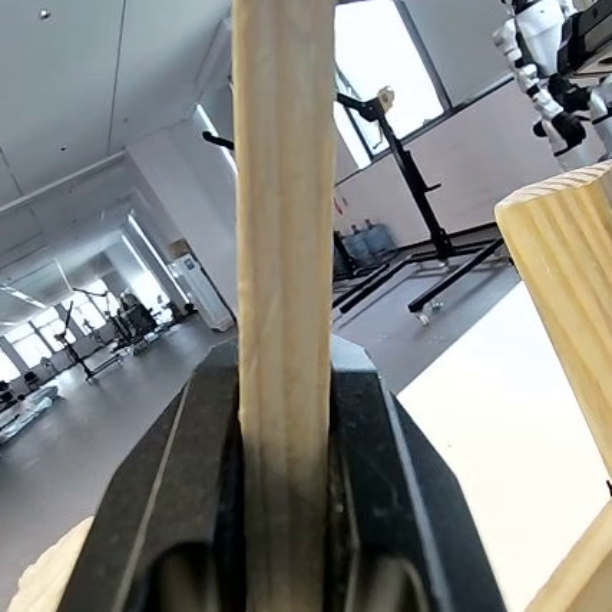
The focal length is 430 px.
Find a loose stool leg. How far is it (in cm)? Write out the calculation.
Pixel: (284, 146)
Edge pixels: (237, 276), (330, 276)
Apparent size = 330 − 237 = 93 px
True size ≈ 1.3 cm
Depth = focal length × true size ÷ apparent size = 430 × 1.3 ÷ 93 = 6.0 cm
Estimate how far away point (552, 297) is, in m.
0.143
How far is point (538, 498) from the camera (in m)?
0.317
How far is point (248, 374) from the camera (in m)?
0.061
